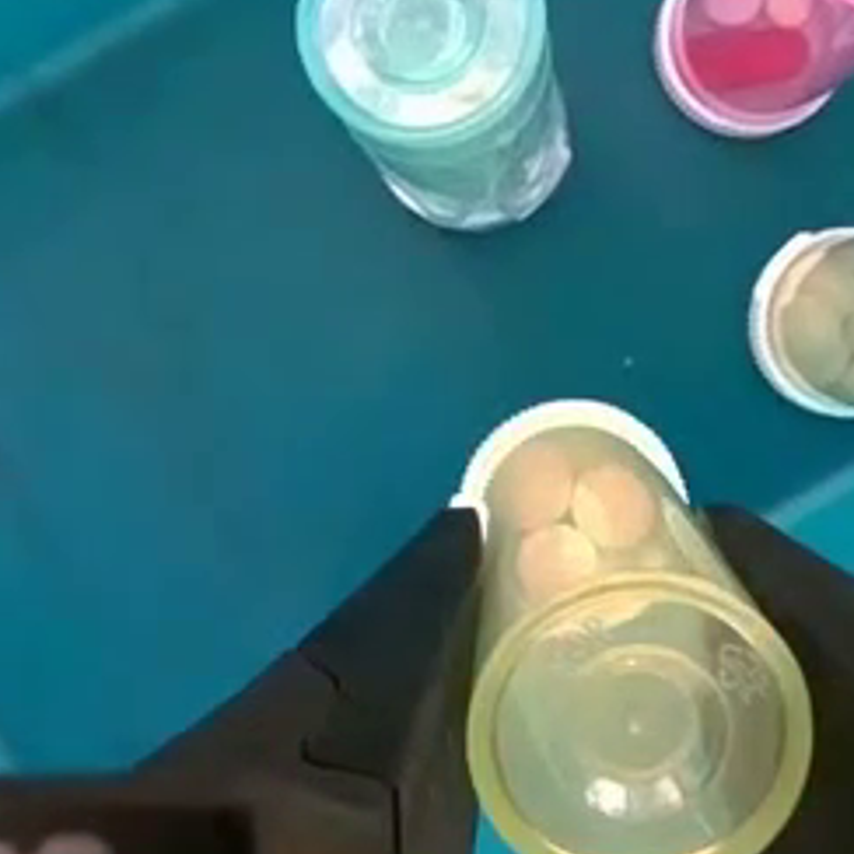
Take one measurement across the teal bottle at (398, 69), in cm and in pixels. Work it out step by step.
Physical size ≈ 2.1 cm
Endpoints: (314, 85), (551, 42)
Size in the image = √((551 − 314)² + (85 − 42)²) = 241 px
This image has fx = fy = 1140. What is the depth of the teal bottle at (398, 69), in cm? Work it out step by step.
Distance from the camera = focal length × physical size / size in the image = 1140 × 2.1 / 241 = 9.9 cm
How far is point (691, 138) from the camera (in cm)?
16.1
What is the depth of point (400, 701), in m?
0.068
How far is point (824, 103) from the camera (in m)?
0.161
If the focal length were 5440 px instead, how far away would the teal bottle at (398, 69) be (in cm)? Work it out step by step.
Distance from the camera = focal length × physical size / size in the image = 5440 × 2.1 / 241 = 47.4 cm
